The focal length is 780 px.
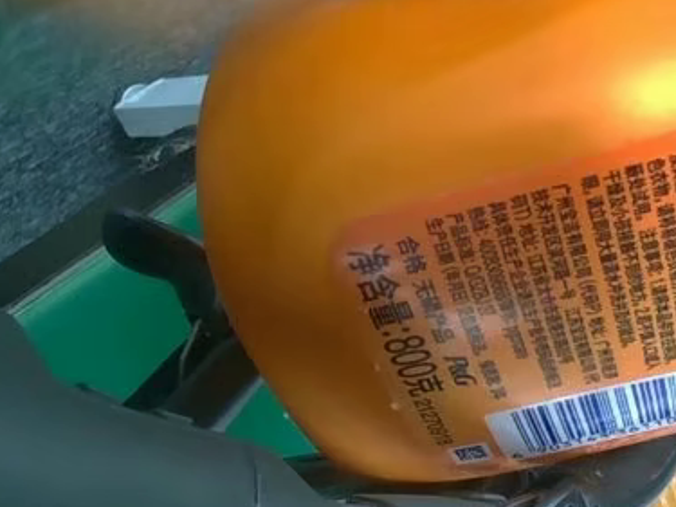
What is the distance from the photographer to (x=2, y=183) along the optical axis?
95.8 centimetres

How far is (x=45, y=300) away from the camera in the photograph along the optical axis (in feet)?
0.779

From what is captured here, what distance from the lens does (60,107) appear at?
993 mm

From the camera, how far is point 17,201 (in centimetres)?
96.9
